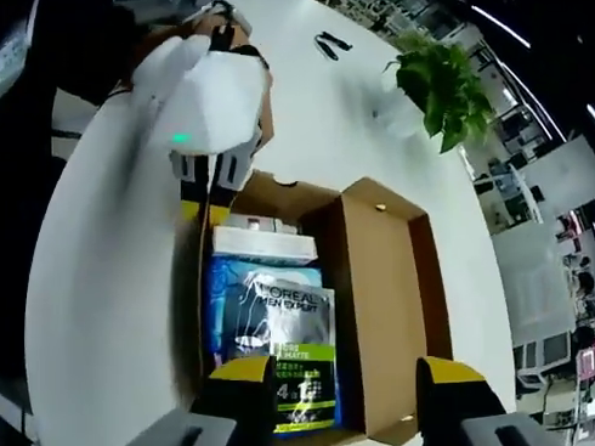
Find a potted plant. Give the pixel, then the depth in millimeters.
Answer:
(446, 69), 443 millimeters

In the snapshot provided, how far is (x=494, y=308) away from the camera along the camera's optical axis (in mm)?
590

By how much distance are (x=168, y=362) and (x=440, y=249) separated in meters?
0.594

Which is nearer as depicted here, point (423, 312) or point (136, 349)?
point (136, 349)

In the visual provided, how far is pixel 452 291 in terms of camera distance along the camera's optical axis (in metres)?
0.507

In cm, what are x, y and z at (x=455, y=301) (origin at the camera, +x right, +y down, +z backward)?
(37.0, 18.4, -49.7)

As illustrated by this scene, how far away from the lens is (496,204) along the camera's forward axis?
2.977m

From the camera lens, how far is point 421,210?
38.1cm

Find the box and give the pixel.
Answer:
(199, 312)

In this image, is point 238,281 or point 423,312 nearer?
point 238,281

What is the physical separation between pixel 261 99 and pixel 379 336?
271mm

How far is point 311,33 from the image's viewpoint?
30.34 inches

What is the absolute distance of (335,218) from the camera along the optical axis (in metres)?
0.330

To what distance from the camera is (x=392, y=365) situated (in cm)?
26.1

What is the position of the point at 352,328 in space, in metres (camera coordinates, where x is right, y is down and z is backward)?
(0.059, 0.117, -0.260)

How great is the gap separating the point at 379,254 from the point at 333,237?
6.8 centimetres

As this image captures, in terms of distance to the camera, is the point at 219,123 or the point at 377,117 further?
the point at 377,117

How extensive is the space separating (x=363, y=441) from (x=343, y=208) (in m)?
0.349

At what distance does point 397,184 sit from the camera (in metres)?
0.565
